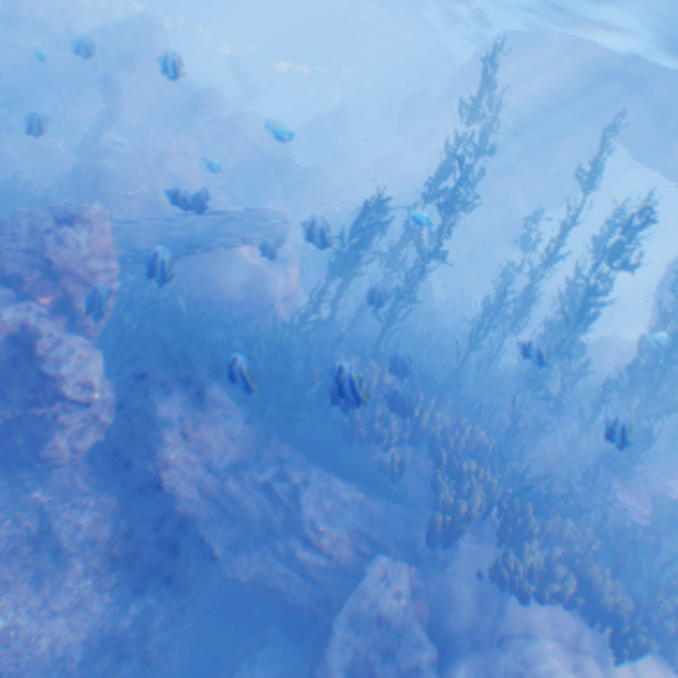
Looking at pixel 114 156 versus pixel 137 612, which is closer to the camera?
pixel 137 612

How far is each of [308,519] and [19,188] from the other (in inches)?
413

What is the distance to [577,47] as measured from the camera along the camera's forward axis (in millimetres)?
28857

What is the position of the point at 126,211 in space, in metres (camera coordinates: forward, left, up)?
(18.13, 4.83, 3.12)

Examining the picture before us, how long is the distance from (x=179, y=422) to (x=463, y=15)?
3315 cm

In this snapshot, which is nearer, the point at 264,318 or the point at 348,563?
the point at 348,563

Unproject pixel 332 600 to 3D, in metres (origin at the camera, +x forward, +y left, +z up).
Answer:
(12.06, -0.03, -3.68)

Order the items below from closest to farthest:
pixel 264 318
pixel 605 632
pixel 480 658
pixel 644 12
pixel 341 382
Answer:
1. pixel 341 382
2. pixel 480 658
3. pixel 605 632
4. pixel 264 318
5. pixel 644 12

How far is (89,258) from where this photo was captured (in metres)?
11.8

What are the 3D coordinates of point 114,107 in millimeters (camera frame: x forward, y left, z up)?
(21073, 6122, 6554)

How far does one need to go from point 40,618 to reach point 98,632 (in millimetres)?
854

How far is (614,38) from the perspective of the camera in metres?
26.0

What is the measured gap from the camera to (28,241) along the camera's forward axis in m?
11.5

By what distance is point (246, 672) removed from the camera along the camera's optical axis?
478 inches

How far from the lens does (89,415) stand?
11.6m

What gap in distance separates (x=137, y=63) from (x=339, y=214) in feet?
29.3

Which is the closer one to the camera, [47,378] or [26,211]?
[47,378]

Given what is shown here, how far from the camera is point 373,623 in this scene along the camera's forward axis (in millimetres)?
11166

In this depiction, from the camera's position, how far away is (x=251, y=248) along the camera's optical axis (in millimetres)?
18101

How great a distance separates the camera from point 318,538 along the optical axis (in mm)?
11970

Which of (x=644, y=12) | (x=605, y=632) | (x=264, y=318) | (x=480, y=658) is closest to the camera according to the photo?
(x=480, y=658)

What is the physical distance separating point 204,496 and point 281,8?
69.5 m

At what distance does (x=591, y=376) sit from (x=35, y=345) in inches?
689
